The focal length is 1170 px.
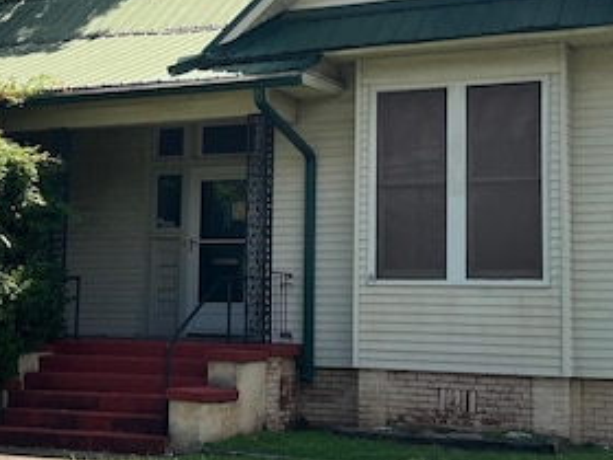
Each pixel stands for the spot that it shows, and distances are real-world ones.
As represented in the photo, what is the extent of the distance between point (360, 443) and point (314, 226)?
248 centimetres

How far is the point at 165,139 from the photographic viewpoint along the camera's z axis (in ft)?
49.3

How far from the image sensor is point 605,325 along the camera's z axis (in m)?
11.4

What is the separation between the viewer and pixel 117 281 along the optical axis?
14915 millimetres

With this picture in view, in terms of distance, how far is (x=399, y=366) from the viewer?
11.9 metres

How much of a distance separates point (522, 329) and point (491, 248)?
827mm

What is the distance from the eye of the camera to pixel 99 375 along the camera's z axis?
40.1ft

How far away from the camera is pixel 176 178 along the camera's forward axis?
14879 mm

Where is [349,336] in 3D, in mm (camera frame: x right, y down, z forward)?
(430, 1099, 12401)

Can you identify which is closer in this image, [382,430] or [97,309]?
[382,430]

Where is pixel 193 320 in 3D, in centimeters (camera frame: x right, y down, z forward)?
(-139, 112, 1447)

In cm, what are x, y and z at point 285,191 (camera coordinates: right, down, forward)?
(-23, -42, 1289)

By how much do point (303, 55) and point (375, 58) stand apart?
0.74 metres

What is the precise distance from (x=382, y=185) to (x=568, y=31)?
2356mm

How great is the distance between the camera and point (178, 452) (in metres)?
10.8

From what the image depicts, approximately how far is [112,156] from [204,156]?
132 cm

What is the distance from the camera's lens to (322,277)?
1257 centimetres

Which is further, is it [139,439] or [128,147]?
[128,147]

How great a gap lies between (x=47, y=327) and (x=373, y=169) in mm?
3788

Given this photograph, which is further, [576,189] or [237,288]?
[237,288]

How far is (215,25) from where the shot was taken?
1506cm
